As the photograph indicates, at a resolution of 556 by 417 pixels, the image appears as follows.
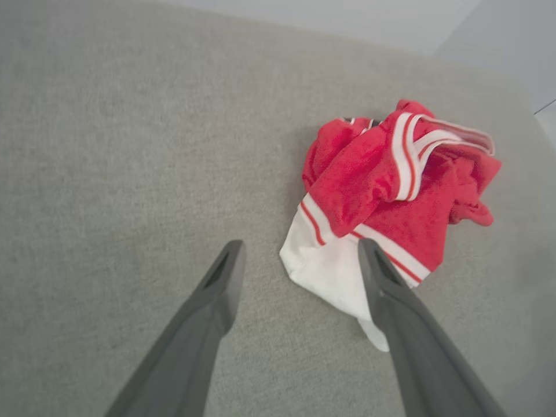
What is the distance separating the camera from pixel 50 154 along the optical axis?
0.204 m

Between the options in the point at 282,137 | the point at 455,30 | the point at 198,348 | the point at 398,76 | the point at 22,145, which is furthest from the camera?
the point at 455,30

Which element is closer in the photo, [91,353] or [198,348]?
[198,348]

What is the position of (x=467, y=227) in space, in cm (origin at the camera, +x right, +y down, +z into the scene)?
(21.9, 2.3, 30.8)

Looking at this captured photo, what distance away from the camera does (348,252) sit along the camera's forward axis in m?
0.218

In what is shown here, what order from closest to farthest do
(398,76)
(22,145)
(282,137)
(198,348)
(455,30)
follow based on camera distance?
(198,348) → (22,145) → (282,137) → (398,76) → (455,30)

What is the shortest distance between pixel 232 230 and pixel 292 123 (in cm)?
12.5

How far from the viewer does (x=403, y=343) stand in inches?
2.53

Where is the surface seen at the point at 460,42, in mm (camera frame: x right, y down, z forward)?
(482, -442, 686)

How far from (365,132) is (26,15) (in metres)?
0.308

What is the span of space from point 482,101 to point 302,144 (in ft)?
1.236

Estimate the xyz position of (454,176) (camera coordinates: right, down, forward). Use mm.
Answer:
(142, -26, 214)

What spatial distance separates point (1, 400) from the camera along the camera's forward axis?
157mm

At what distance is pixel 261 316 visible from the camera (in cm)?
21.1

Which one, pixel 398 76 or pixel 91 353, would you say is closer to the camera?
pixel 91 353

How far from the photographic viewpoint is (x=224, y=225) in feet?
0.725

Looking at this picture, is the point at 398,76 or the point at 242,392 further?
the point at 398,76

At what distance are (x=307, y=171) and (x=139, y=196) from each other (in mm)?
132

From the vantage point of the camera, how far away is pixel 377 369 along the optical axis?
22.9cm

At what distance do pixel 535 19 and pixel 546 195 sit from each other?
1.933 ft

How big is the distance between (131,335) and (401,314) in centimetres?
17.5

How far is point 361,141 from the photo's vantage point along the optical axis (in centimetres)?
21.2

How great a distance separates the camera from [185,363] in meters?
0.063
